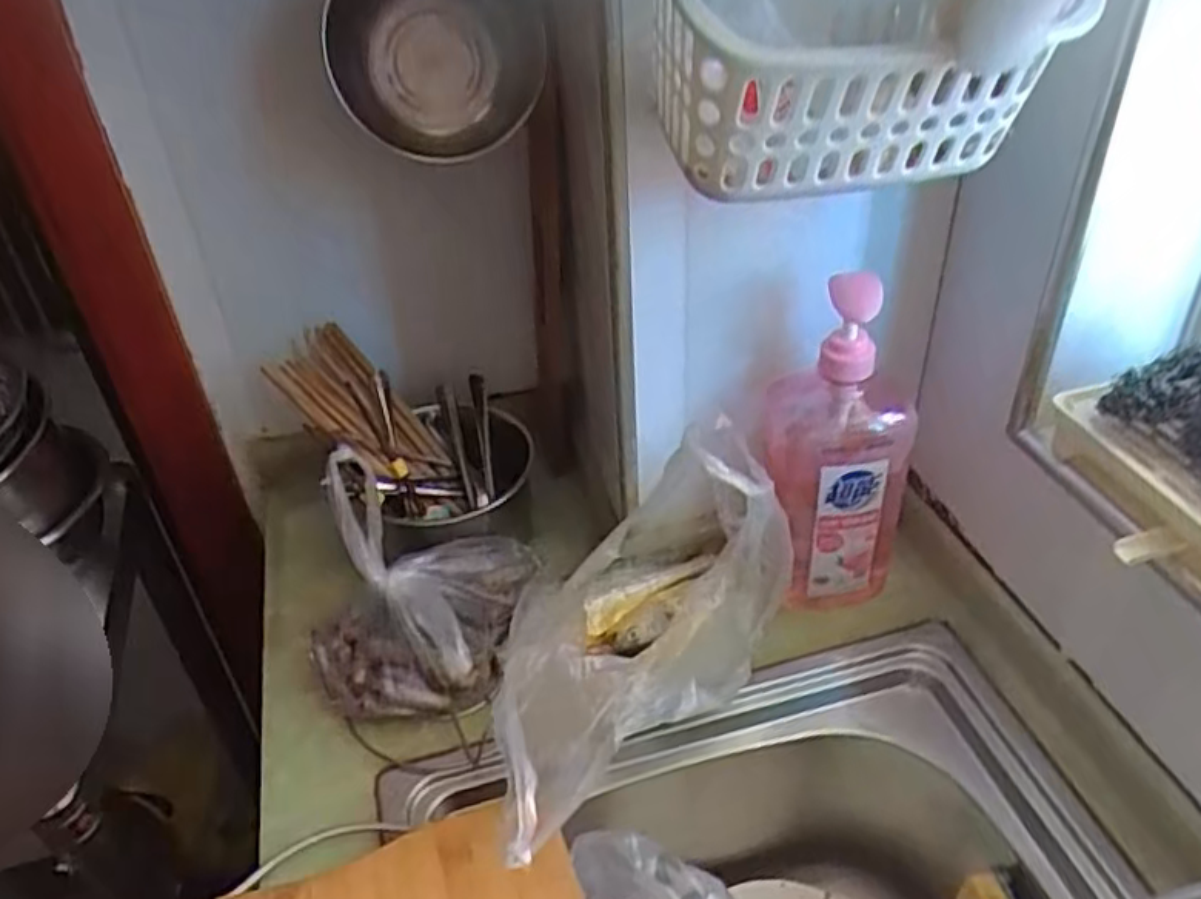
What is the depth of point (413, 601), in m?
0.605
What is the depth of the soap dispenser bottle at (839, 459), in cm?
66.2
